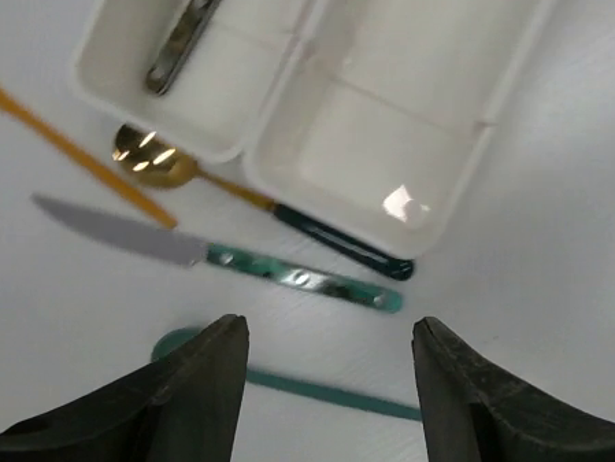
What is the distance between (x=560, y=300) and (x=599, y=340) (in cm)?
2.9

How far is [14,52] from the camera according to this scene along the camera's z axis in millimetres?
347

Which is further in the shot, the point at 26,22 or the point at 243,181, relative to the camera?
the point at 26,22

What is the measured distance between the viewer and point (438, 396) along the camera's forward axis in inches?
4.34

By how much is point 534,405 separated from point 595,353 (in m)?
0.229

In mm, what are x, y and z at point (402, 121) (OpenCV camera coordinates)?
(52, -59, 291)

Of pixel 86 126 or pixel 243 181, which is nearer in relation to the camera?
pixel 243 181

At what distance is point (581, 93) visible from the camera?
0.272 m

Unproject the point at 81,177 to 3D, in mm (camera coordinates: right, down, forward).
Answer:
(-136, -32, 337)

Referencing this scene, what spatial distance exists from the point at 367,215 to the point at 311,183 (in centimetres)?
3.7

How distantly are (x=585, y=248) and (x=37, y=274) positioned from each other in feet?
1.060

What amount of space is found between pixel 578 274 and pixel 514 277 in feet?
0.109

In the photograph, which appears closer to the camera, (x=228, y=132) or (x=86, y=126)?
(x=228, y=132)

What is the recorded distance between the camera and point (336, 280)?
0.987 ft

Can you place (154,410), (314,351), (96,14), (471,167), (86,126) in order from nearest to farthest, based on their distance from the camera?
(154,410) → (471,167) → (96,14) → (314,351) → (86,126)

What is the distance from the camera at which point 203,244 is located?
31.9 centimetres

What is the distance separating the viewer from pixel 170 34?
313mm

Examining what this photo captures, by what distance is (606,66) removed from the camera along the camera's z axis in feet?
0.884

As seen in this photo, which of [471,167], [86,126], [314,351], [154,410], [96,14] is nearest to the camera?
[154,410]

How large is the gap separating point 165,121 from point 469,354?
25.4 cm

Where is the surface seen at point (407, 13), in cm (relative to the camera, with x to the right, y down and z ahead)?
(5.4, -11.7, 29.1)

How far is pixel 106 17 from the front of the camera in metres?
0.271

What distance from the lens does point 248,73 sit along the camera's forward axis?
0.309m
